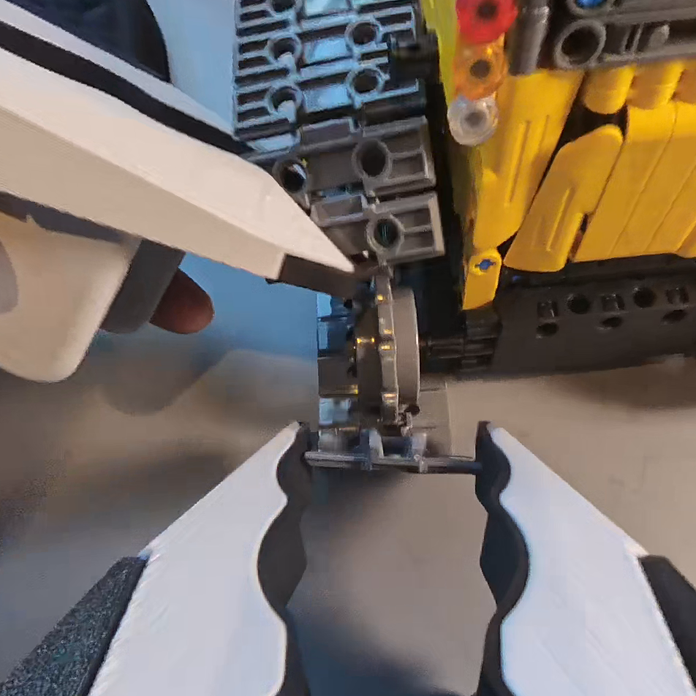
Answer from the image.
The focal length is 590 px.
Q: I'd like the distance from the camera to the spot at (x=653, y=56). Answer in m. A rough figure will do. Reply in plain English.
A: Looking through the camera, the spot at (x=653, y=56) is about 0.09 m away.
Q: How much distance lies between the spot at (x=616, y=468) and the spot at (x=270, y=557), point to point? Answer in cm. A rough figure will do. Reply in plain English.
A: The vector from the spot at (x=616, y=468) to the spot at (x=270, y=557) has a length of 11 cm.
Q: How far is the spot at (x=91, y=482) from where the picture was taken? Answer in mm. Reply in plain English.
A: The camera is separated from the spot at (x=91, y=482) by 174 mm.
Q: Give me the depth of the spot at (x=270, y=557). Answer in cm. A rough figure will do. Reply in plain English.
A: The range from the camera to the spot at (x=270, y=557) is 9 cm.
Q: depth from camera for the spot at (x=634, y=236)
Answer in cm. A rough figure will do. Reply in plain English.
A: The spot at (x=634, y=236) has a depth from the camera of 13 cm.
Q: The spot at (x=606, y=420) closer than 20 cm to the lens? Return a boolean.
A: True
